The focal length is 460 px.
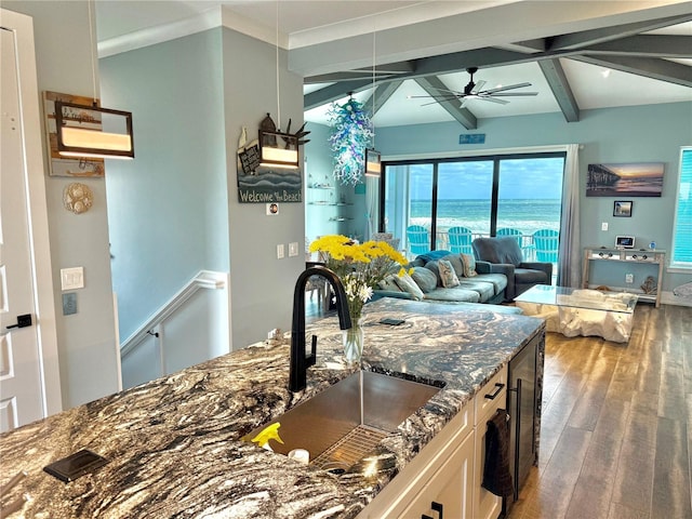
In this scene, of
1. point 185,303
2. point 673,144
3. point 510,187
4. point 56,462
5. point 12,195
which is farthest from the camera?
point 510,187

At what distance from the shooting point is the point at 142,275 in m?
3.97

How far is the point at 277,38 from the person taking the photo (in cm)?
360

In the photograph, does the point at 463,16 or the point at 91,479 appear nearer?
the point at 91,479

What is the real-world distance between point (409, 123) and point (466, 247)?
8.62ft

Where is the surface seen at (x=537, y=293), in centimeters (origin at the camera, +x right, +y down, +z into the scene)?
(247, 44, 586)

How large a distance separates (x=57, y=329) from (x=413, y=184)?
25.0 feet

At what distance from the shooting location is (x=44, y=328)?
2307mm

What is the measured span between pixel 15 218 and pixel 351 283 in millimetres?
1687

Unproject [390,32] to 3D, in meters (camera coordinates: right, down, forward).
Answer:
(0.33, -1.65, 3.32)

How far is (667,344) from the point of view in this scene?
5.00 meters

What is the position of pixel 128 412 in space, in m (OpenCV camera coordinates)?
(-0.67, 0.47, 1.41)

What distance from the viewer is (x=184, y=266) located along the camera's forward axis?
3.69m

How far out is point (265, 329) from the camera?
3.77 m

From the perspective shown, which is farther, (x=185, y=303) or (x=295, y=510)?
(x=185, y=303)

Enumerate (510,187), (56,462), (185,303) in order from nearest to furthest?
(56,462) < (185,303) < (510,187)

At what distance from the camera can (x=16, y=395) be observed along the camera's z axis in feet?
7.30

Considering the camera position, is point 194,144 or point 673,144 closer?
point 194,144

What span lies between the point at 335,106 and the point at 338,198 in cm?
280

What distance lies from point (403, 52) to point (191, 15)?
1.55m

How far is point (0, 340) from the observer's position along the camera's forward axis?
2.16 m

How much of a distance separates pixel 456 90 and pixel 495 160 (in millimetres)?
1607

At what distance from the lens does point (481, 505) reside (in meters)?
1.92
